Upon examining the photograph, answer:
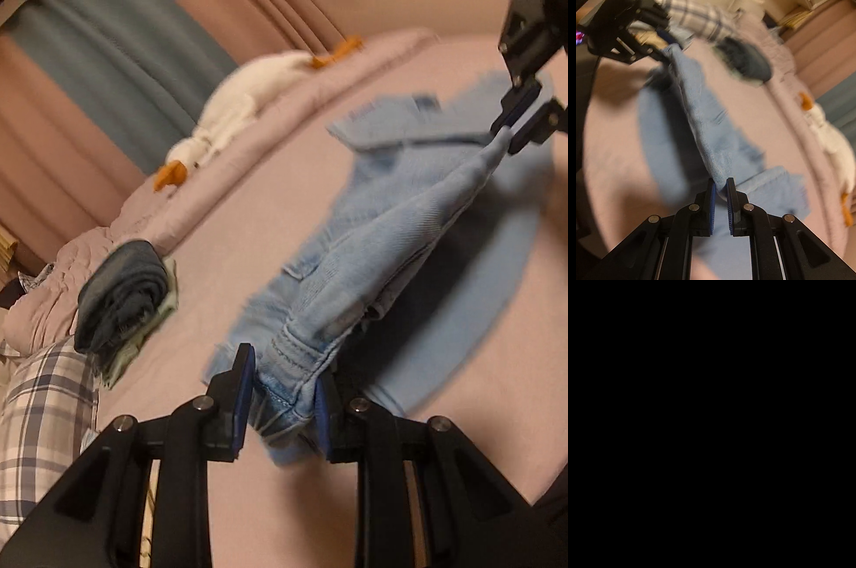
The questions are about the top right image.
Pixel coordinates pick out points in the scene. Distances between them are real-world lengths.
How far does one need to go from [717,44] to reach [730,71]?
0.686 feet

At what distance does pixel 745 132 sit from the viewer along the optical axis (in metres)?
0.278

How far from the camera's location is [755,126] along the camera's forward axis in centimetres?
31.3

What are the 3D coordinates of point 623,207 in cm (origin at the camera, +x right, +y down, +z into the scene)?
(-10.0, 7.0, 10.2)

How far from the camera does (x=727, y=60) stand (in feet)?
1.415

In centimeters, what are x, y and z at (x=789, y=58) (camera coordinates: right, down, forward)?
(57.1, -64.9, 78.8)

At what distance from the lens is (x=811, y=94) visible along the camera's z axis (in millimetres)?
857

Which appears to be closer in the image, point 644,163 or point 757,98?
point 644,163

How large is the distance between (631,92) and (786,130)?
47.5 cm

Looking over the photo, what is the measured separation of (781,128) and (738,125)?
0.742 ft

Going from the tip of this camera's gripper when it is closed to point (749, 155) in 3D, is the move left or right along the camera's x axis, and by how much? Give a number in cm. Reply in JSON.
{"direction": "right", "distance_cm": 5.5}

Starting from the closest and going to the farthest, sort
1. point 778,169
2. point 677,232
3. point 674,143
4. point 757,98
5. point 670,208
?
point 677,232
point 670,208
point 674,143
point 778,169
point 757,98

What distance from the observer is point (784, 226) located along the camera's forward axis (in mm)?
57

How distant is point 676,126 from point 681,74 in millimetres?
87

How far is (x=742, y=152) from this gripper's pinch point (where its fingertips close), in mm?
111

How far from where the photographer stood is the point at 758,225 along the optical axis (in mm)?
59

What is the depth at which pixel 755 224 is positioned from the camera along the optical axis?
0.199 ft

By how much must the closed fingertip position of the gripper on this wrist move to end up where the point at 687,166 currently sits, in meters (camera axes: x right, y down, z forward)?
(-0.047, -0.005, 0.056)

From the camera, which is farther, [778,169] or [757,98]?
[757,98]

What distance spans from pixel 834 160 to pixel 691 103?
0.644 m

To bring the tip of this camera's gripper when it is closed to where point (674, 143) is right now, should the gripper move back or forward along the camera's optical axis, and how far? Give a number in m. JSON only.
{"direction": "forward", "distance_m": 0.064}

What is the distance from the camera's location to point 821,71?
28.82 inches

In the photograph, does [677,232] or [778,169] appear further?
[778,169]

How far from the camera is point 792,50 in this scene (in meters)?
0.874

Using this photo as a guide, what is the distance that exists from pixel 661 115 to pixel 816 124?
68.0cm

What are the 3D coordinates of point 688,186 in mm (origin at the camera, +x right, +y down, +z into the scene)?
(-37, 61, 168)

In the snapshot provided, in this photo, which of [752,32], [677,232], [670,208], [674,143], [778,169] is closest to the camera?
[677,232]
